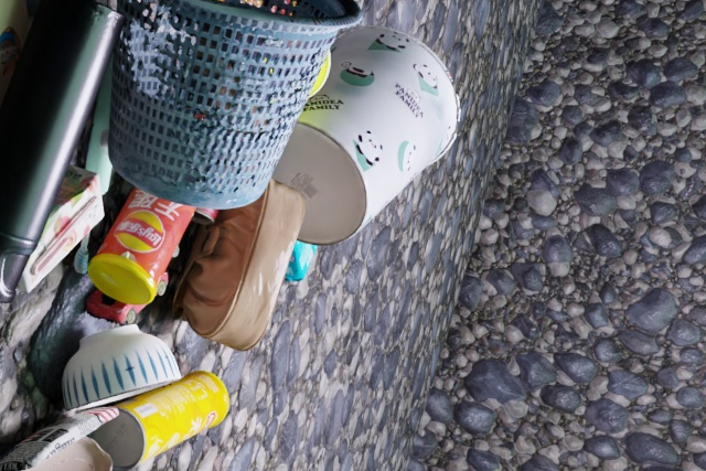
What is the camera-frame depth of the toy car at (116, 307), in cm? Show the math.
Opposite edges: (85, 307), (167, 287)
Physical span across the view ~ 8.7 cm
Span in pixels = sqrt((167 - 85)**2 + (307 - 287)**2) = 84 px
Focal length ~ 1010 px
Distance = focal length * physical span / span in pixels = 1010 * 8.7 / 84 = 104.6 cm
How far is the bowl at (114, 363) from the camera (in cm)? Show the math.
Opposite edges: (61, 391), (175, 357)
Physical span across the view ~ 11.7 cm
Span in pixels = sqrt((175 - 61)**2 + (391 - 357)**2) = 119 px
Distance = focal length * physical span / span in pixels = 1010 * 11.7 / 119 = 99.3 cm
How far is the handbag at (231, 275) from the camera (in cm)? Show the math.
Opposite edges: (273, 180), (213, 341)
Physical span across the view ~ 20.1 cm
Span in pixels = sqrt((273 - 213)**2 + (341 - 180)**2) = 172 px
Distance = focal length * physical span / span in pixels = 1010 * 20.1 / 172 = 118.0 cm
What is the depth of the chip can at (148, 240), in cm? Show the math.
Opposite edges: (159, 198), (115, 301)
Physical span across the view ~ 11.5 cm
Span in pixels = sqrt((159 - 115)**2 + (301 - 198)**2) = 112 px
Distance = focal length * physical span / span in pixels = 1010 * 11.5 / 112 = 103.7 cm
